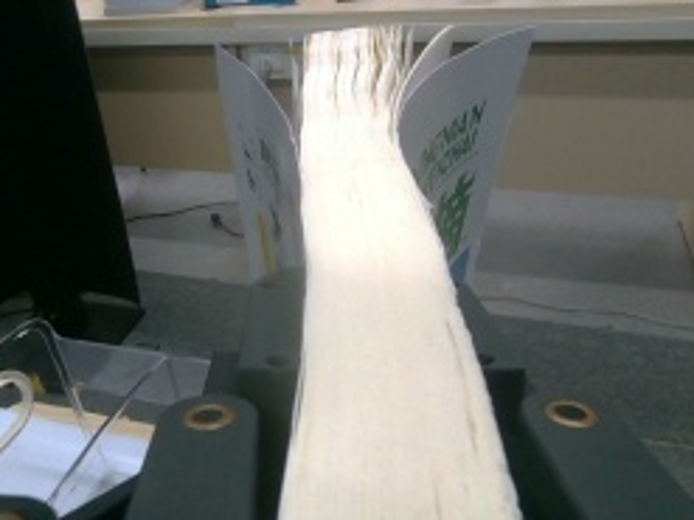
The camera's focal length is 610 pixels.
does the spot at pixel (594, 172) sit closer to the lens than the thick magazine at (380, 361) does
a: Yes b: No
b

does the spot at pixel (670, 316) sit closer to the lens than the spot at pixel (296, 355) does
a: Yes b: No
b

does the spot at pixel (644, 344) sit closer to the lens than the spot at pixel (616, 439) does
a: No b: Yes
a

does the spot at pixel (642, 156) sit closer to the lens than the spot at pixel (290, 372) does
a: No b: Yes
a

Quick check: how far is the spot at pixel (644, 344) from the thick magazine at (380, 361)?
a: 1621 mm b: 1067 mm c: 702 mm
a

What is the direct line distance between the spot at pixel (670, 316) and the spot at pixel (296, 355)?
a: 860 mm b: 1743 mm c: 1224 mm
b

How far is the spot at pixel (290, 372) to the spot at pixel (642, 156)?
a: 2528 mm b: 1505 mm c: 896 mm d: 4247 mm
b

